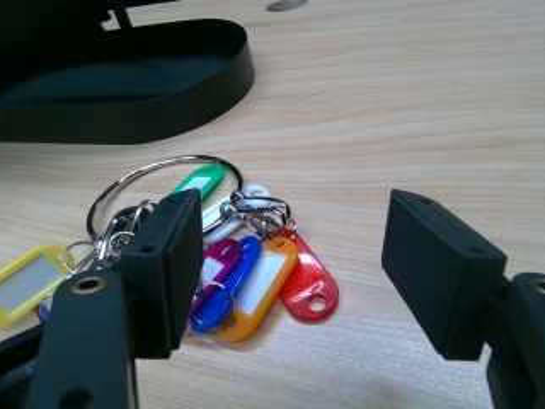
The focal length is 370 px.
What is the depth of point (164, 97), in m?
0.241
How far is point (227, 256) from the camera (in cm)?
15.7
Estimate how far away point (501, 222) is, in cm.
15.7
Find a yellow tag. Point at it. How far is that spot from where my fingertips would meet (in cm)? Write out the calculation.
Where the fingertips would meet: pixel (292, 226), depth ≈ 11.2 cm
Yellow tag: pixel (9, 293), depth ≈ 15.6 cm
Forward = object depth - fingertip depth = 15.6 - 11.2 = 4.4 cm
Right of the fingertips ≈ -11.6 cm
Down from the fingertips ≈ 3.1 cm
Total distance = sqrt(forward^2 + right^2 + down^2) = sqrt(4.4^2 + (-11.6)^2 + 3.1^2) = 12.8 cm
